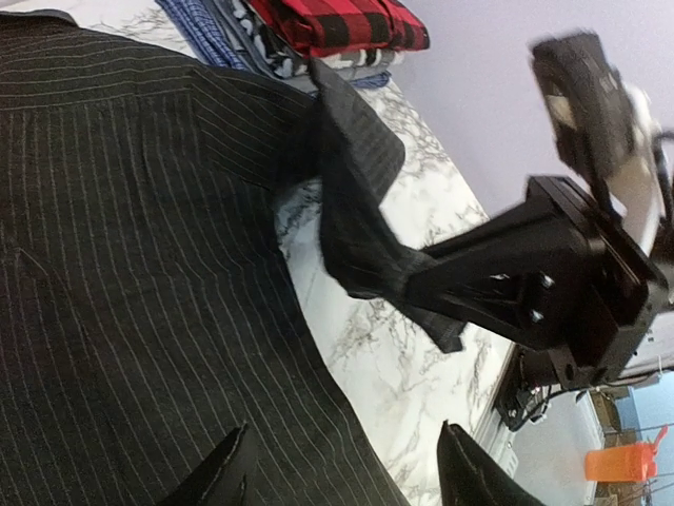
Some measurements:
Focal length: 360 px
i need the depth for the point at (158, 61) ~0.255m
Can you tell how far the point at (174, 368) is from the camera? ~0.210m
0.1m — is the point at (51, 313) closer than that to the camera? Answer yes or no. no
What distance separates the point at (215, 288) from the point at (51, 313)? ~0.122m
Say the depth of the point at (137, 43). ~0.245m
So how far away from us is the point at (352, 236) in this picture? ~0.172m
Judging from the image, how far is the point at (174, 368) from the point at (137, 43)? ~0.281m
